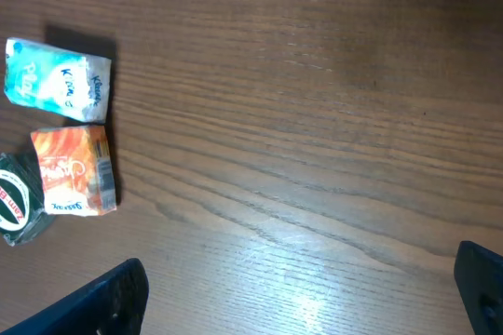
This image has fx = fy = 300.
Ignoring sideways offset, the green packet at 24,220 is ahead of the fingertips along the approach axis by 14.6 centimeters.
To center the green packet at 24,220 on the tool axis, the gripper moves 23.5 centimeters to the left and 8.1 centimeters down.
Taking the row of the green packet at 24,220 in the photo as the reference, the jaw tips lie below it.
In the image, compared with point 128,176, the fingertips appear lower.
